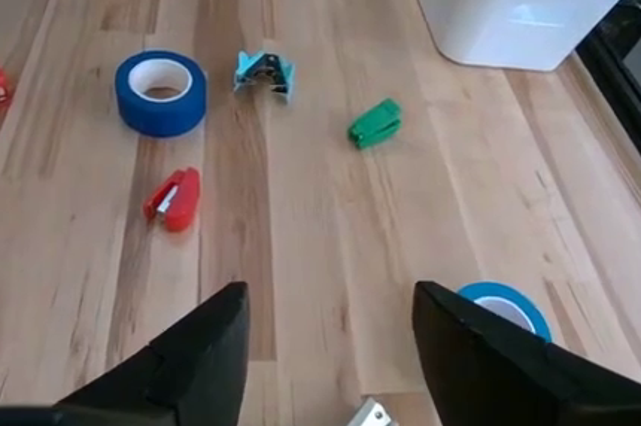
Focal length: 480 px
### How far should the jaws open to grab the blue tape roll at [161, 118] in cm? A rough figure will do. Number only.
6

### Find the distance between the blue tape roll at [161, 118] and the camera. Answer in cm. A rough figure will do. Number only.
32

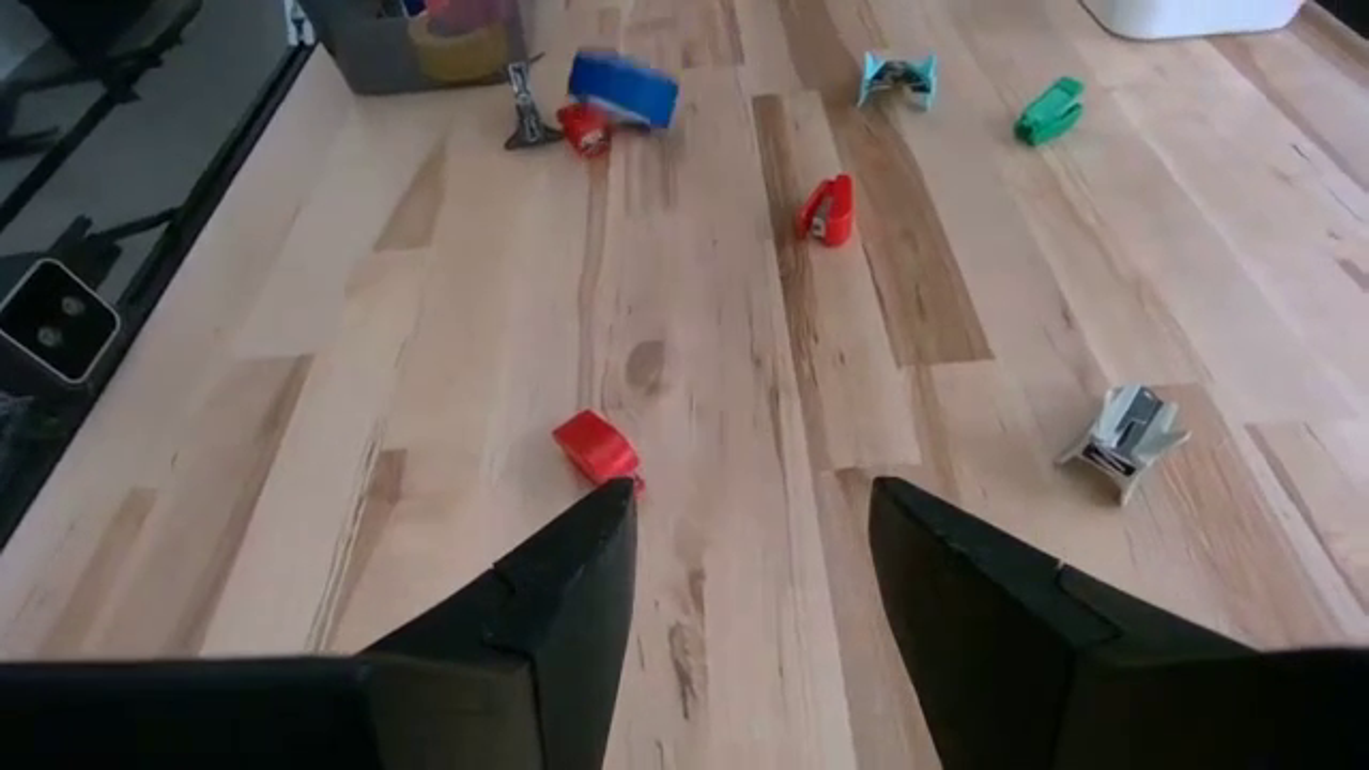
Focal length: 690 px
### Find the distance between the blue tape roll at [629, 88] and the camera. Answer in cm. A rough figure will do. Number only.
40

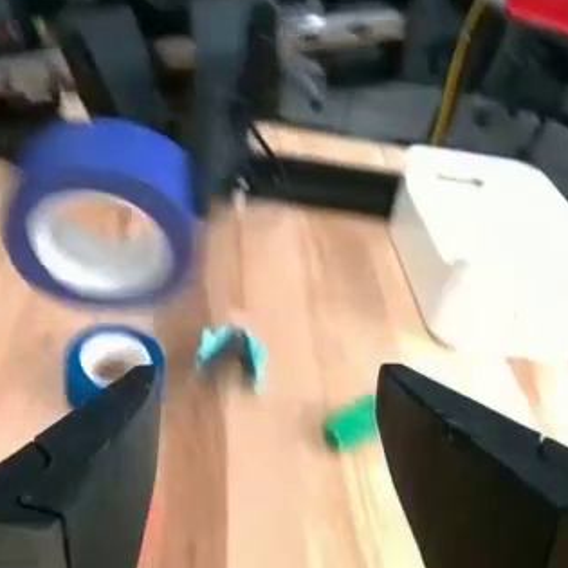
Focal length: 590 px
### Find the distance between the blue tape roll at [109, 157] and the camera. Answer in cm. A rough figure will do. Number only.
16

